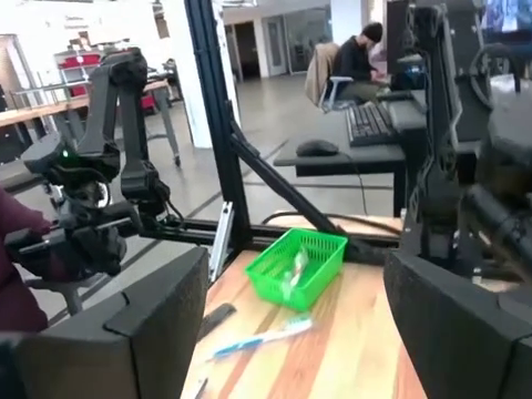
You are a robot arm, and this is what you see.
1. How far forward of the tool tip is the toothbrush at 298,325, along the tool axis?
31.9cm
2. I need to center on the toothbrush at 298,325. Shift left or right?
right
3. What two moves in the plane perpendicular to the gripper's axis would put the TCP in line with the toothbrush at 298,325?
right by 3.9cm; down by 28.8cm
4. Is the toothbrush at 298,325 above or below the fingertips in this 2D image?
below
